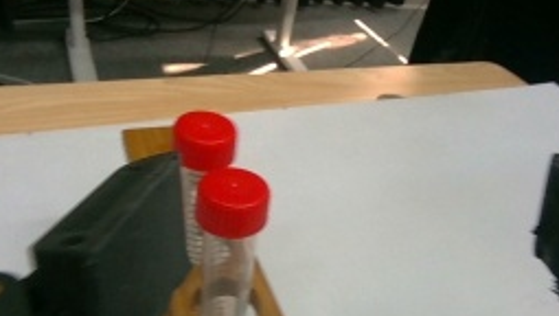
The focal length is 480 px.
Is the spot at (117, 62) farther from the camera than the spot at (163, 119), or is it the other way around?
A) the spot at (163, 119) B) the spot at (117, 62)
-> B
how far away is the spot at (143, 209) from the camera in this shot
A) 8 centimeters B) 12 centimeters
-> A
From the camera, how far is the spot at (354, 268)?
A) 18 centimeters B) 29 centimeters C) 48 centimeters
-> B
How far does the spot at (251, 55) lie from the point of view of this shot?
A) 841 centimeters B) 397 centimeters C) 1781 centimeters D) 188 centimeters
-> D
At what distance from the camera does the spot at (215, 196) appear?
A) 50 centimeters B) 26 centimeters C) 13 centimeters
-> C
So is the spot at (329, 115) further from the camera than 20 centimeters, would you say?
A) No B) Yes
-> B
